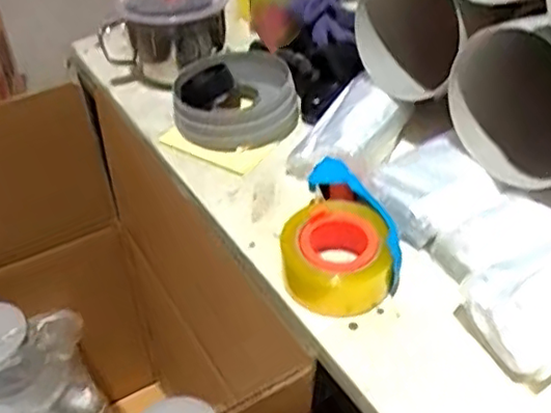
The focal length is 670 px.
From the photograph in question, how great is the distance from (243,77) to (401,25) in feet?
0.675

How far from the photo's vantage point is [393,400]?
569 millimetres

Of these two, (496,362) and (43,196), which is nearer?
(496,362)

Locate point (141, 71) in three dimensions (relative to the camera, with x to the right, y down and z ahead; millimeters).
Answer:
(-173, -175, 857)

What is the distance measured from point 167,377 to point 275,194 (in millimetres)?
612

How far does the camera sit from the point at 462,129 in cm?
69.7

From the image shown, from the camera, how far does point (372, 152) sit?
2.397 feet

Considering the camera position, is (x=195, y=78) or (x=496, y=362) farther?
(x=195, y=78)

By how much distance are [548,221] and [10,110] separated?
0.579 m

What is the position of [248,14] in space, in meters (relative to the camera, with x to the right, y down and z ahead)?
(-0.039, -0.280, 0.967)

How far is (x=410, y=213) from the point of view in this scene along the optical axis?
65.6 centimetres

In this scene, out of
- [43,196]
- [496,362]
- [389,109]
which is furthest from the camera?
[43,196]

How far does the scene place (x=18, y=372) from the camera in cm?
82.4

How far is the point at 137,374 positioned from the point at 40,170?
494mm

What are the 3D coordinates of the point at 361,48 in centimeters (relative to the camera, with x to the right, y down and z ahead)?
(10.3, -18.9, 79.8)

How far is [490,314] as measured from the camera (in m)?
0.566

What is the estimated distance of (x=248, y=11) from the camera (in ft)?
3.160

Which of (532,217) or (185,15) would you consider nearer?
(532,217)

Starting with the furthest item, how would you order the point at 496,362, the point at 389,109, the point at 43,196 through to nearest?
the point at 43,196 > the point at 389,109 > the point at 496,362

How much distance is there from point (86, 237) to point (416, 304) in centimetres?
49.7

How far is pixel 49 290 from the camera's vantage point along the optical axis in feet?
3.153

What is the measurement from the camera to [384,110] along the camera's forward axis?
75.4 cm

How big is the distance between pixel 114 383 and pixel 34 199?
0.451 m
